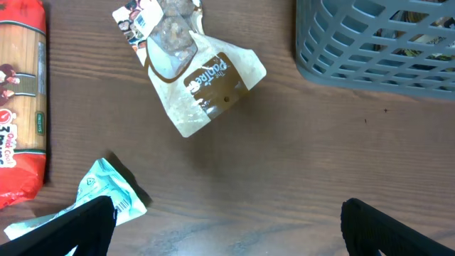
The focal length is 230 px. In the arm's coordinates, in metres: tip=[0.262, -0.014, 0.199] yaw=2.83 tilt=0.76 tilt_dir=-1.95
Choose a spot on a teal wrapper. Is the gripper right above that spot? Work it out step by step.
Teal wrapper: pixel (107, 188)
Going straight down, the gripper lands at: (218, 204)
Error right in the picture ≈ -0.127 m
Error up in the picture ≈ 0.017 m
Picture right, in the arm's axes = (cos(yaw), sin(yaw)) = (cos(2.83), sin(2.83)) = (-0.952, 0.307)
Picture up, in the arm's axes = (-sin(yaw), cos(yaw)) = (-0.307, -0.952)
Move = error right · picture right + error up · picture up = -0.127 · (-0.952, 0.307) + 0.017 · (-0.307, -0.952) = (0.116, -0.055) m
Goal = tip + move = (0.262, -0.014) + (0.116, -0.055) = (0.378, -0.069) m
Length of the move = √(0.116² + (-0.055)²) = 0.128 m
Lined up (within 0.02 m)? 0.128 ≥ 0.02, so no
